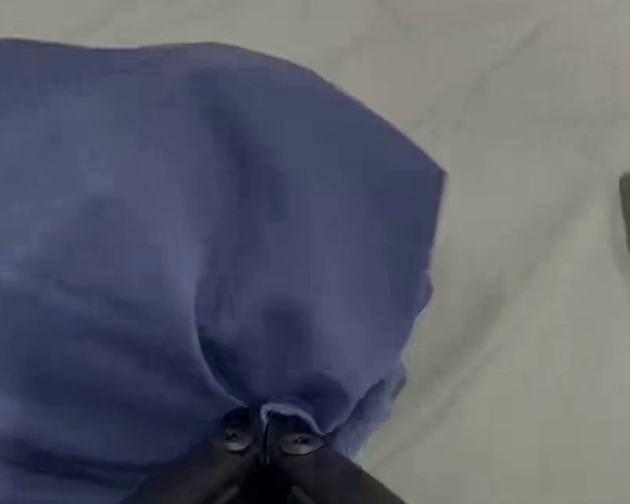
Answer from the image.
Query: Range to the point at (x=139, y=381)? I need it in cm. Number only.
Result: 10.7
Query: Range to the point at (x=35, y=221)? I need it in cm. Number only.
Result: 11.1
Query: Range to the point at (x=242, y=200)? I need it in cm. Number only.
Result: 12.5
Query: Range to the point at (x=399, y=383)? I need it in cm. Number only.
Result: 12.9
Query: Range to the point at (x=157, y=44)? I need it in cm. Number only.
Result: 15.5
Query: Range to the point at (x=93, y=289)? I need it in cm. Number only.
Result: 11.0
